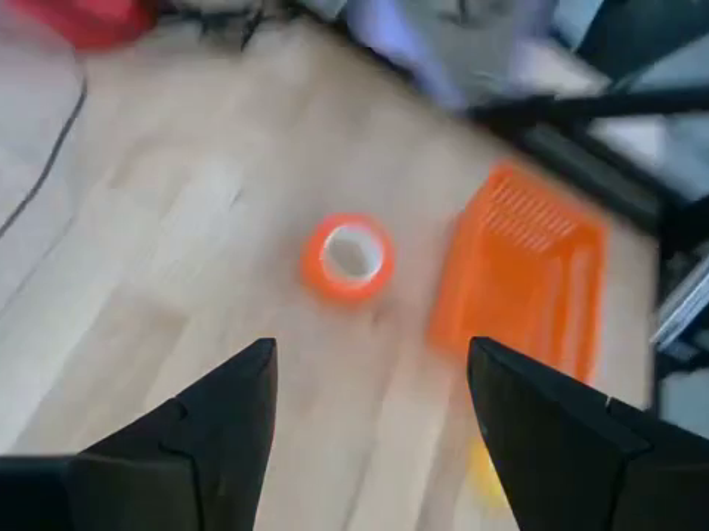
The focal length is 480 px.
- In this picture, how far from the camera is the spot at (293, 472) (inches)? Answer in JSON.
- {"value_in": 11.2}
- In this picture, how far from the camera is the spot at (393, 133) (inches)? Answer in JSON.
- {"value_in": 16.1}
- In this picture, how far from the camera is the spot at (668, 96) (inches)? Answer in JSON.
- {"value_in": 15.0}
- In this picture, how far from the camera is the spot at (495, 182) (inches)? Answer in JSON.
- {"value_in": 14.6}
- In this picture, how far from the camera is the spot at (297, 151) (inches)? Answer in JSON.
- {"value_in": 14.3}
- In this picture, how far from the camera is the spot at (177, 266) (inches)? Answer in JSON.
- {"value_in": 11.8}
